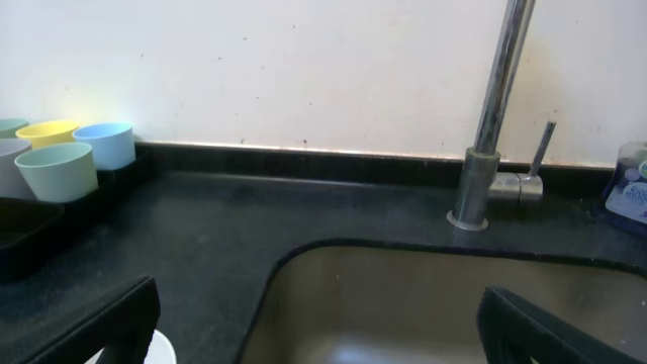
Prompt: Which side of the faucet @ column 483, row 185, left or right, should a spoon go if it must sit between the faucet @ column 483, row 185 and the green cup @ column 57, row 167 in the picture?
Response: Left

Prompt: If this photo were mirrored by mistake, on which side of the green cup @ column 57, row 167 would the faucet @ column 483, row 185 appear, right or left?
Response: Left

